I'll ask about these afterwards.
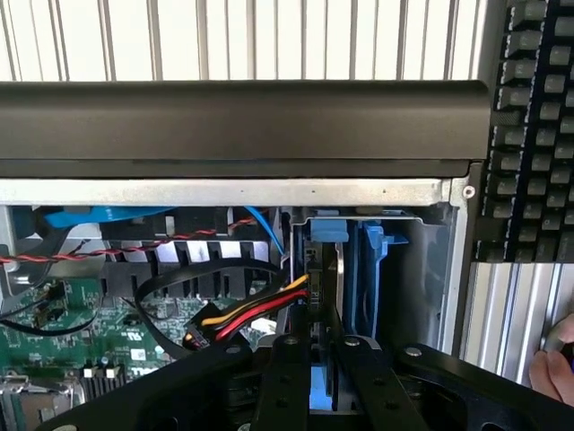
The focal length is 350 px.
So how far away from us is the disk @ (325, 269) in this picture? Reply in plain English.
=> I'd say 16.8cm.
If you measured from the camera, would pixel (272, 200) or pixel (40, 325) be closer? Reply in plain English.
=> Pixel (272, 200) sits closer.
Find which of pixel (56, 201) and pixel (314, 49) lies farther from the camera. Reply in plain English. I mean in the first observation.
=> Farther: pixel (314, 49)
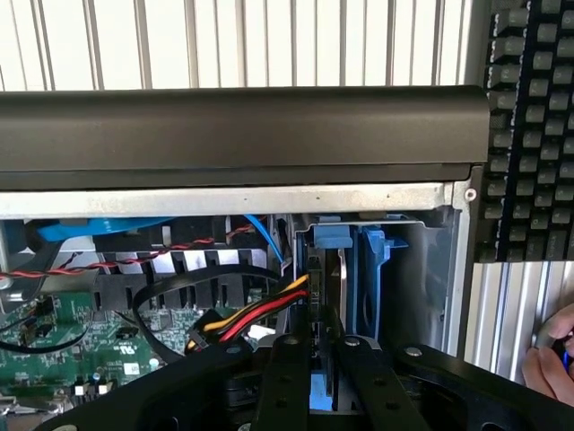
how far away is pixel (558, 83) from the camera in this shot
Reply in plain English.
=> Depth: 26.8cm.
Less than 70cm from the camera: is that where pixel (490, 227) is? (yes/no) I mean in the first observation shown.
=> yes
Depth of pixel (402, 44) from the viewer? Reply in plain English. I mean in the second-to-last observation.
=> About 29.1cm from the camera.
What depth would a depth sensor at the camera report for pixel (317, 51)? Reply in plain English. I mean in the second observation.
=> I'd say 29.4cm.
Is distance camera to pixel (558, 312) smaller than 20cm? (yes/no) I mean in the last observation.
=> no
